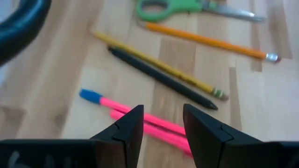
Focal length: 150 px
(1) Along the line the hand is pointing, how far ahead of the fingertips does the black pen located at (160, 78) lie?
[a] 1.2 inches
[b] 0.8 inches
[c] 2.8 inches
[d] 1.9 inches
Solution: [c] 2.8 inches
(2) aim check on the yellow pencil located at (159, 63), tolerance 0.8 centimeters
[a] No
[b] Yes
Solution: [a] No
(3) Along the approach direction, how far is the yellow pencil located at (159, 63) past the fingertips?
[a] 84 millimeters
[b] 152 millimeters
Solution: [a] 84 millimeters
